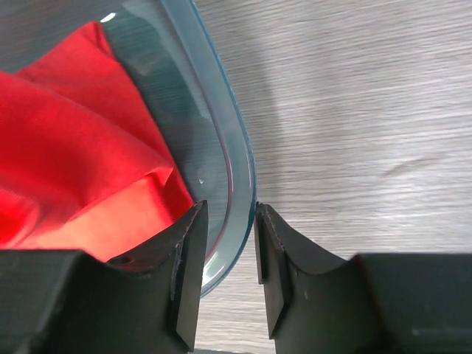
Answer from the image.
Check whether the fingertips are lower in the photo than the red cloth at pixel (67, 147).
Yes.
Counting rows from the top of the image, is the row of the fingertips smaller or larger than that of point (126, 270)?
The row number is smaller for the fingertips.
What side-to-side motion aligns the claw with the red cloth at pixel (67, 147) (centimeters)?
Something like 11.0 centimeters left.
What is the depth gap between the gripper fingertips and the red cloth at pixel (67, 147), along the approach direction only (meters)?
Roughly 0.054 meters ahead of the tips.
